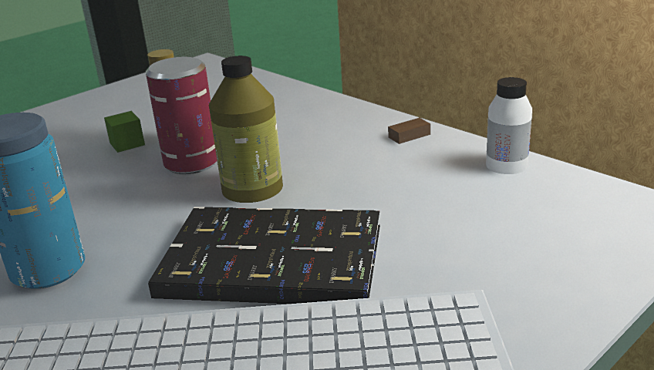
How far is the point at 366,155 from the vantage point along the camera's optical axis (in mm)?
835

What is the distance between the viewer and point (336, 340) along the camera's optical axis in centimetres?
53.0

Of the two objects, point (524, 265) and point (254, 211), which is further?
point (254, 211)

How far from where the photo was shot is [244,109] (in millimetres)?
705

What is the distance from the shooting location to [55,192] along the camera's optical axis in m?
0.610

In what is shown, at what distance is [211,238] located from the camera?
662 mm

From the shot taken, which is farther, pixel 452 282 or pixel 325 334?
pixel 452 282

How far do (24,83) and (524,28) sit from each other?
3.547 metres

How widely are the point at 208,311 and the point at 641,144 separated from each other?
77.6cm

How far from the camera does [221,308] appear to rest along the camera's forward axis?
1.952 ft

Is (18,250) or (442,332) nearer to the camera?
(442,332)

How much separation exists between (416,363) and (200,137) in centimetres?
40.7

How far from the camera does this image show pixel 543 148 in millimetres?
1201

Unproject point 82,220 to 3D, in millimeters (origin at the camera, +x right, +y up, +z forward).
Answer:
(-255, -37, 742)

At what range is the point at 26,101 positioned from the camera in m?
3.767

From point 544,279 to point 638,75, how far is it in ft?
1.845

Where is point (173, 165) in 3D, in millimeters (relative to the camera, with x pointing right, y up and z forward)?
(-176, 23, 814)
